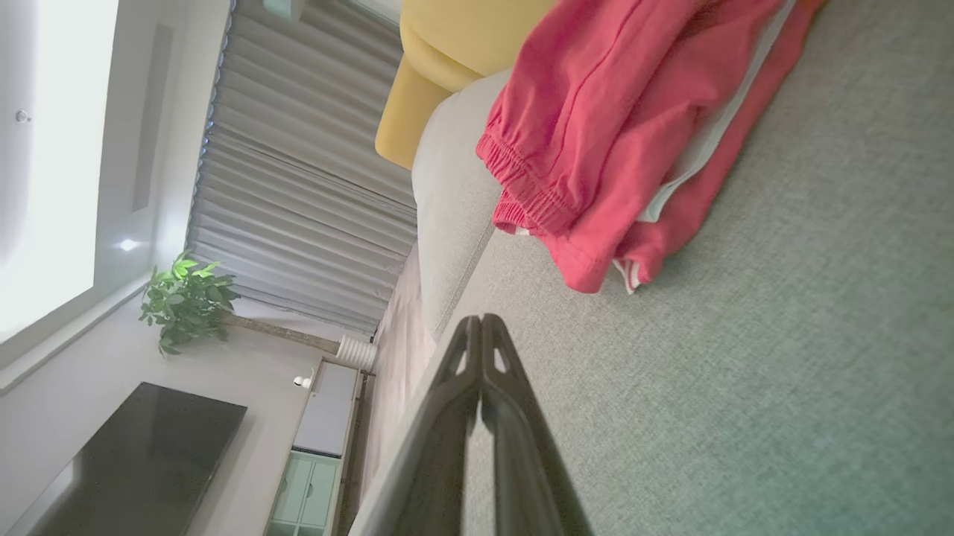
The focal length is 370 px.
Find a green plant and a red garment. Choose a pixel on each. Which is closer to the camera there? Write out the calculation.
Green plant: pixel (187, 296), depth ≈ 287.3 cm
Red garment: pixel (630, 65), depth ≈ 14.5 cm
Compare the depths: 14.5 < 287.3
Answer: red garment
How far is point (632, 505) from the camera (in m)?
0.145
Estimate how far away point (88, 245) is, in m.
2.648
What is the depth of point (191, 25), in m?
2.780
